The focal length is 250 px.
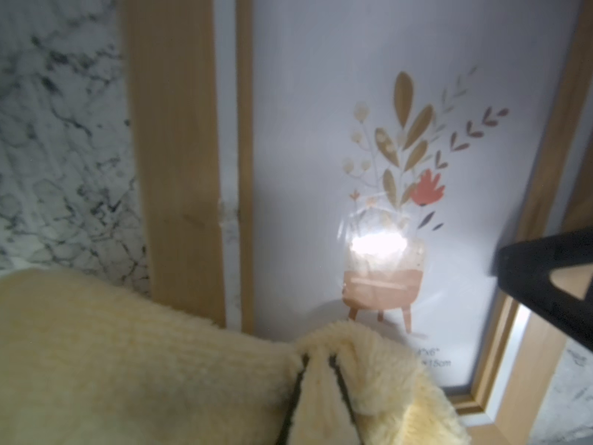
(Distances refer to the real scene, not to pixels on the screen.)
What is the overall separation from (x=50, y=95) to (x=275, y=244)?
7.1 cm

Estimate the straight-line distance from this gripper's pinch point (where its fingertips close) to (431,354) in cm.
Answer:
5.5

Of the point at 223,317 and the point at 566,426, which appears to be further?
the point at 566,426

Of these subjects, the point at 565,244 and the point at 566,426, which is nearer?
the point at 565,244

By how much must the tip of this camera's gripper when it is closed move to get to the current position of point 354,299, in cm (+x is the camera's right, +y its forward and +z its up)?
(1.6, 0.0, 2.4)

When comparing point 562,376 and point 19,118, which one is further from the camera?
point 562,376

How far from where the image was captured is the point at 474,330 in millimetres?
104

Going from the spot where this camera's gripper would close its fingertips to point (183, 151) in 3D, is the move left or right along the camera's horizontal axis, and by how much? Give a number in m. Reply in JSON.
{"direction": "left", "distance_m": 0.039}

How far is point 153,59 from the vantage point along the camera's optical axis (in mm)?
69

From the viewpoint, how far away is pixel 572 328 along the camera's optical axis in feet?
0.236

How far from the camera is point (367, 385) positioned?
88 millimetres

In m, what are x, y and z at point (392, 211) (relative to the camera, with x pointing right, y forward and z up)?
(0.034, 0.086, 0.004)

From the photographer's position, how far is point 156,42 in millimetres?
69

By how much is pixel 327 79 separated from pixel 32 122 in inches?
3.20

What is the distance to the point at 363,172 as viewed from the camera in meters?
0.082

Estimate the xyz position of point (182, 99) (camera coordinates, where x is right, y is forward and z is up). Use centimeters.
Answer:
(-3.1, 7.2, 3.2)

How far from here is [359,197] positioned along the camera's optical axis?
8.4cm

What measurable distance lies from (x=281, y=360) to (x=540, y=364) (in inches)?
4.89

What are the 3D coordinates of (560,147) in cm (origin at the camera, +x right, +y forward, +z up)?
(9.2, 8.1, 2.4)

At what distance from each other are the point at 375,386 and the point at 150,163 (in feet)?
0.334

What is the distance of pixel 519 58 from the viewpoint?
7.4 centimetres

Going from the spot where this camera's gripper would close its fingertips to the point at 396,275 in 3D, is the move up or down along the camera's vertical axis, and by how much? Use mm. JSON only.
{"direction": "up", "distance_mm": 33}

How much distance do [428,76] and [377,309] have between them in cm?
7.8

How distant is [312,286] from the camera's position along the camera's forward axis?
9.2cm

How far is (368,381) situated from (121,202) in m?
0.100
